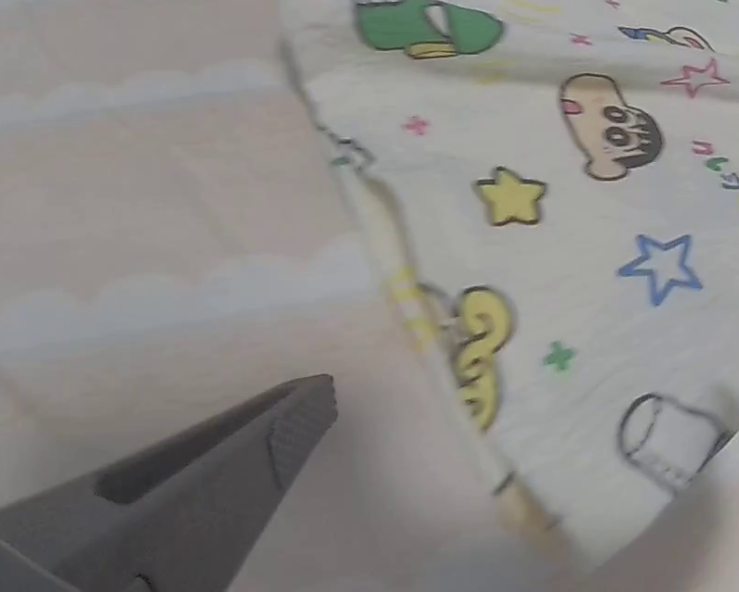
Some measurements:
**Question:** If you measured from the camera, how much farther would pixel [383, 196] be than pixel [685, 564]?
**Answer:** 42 mm

**Question:** How far does pixel [732, 12] lie from the point of view of this shot?
**Answer:** 166 mm

**Question:** need distance pixel [125, 51] to pixel [732, 12]
**Answer:** 282 mm

**Question:** Give the depth of pixel [125, 51] relative to the camera.
**Answer:** 166 mm

**Question:** How far does pixel [623, 311] lie from the point of view of this shot?
**Answer:** 115 mm

